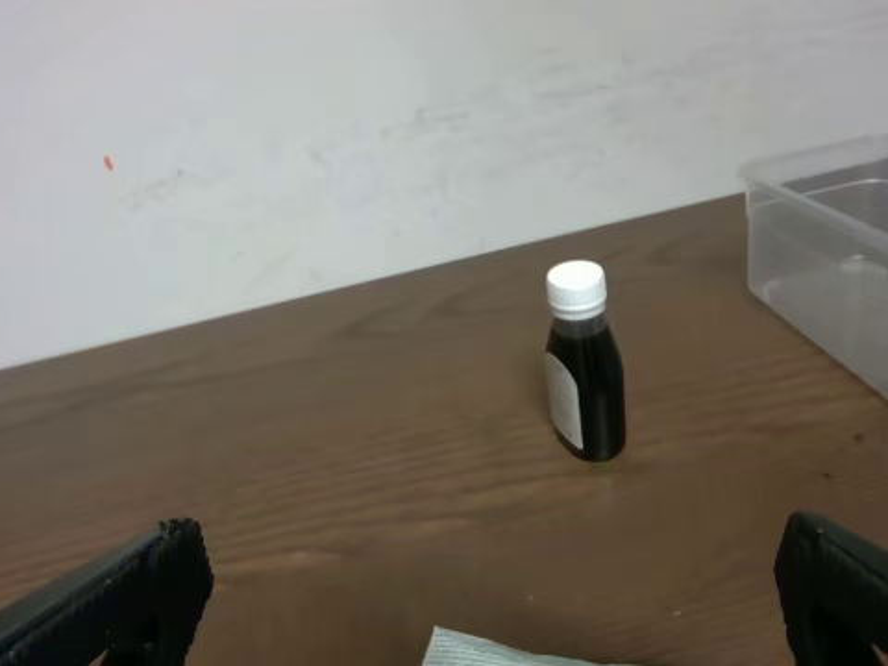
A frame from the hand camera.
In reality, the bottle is 4 cm wide.
